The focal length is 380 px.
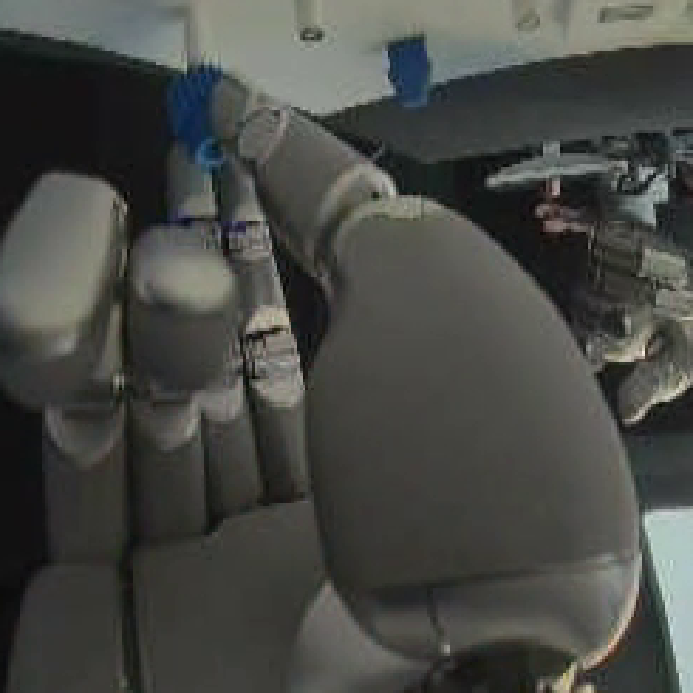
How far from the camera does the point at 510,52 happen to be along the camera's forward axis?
0.169m

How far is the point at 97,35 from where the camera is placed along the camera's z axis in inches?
3.74

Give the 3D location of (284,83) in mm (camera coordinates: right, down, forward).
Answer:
(-33, -113, 182)

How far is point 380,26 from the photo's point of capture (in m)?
0.136

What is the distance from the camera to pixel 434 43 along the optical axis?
6.14 inches

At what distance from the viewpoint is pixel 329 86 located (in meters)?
0.199

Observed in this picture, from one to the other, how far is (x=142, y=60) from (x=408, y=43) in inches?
4.60

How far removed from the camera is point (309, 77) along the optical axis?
7.14 inches

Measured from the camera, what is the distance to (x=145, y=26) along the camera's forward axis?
0.329 feet

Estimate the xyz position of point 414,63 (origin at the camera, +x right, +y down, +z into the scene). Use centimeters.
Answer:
(3.2, -10.0, 14.8)

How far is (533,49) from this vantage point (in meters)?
0.166

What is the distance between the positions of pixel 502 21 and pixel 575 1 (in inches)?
1.55

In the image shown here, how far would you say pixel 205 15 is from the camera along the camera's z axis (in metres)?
0.105

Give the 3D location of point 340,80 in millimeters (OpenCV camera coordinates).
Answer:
(-2, -119, 191)
